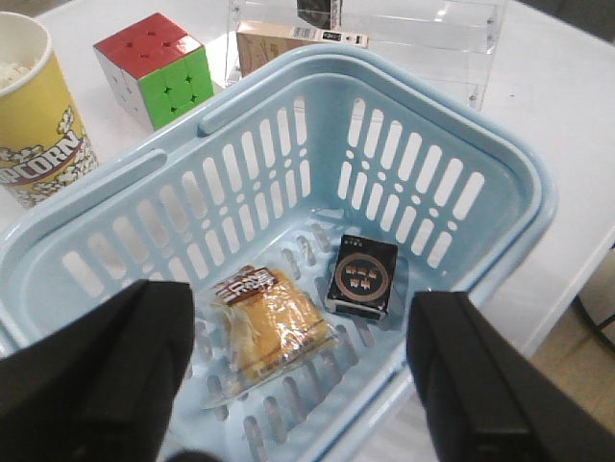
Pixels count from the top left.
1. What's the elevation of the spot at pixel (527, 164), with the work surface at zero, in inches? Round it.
8
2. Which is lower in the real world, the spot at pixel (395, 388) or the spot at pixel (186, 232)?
spot at pixel (186, 232)
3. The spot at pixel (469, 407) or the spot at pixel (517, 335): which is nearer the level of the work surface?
spot at pixel (517, 335)
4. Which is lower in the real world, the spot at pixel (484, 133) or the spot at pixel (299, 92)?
spot at pixel (299, 92)
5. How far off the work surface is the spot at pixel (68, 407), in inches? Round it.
14
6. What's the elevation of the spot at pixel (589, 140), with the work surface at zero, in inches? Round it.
0
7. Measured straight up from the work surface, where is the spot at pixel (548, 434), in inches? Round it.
14
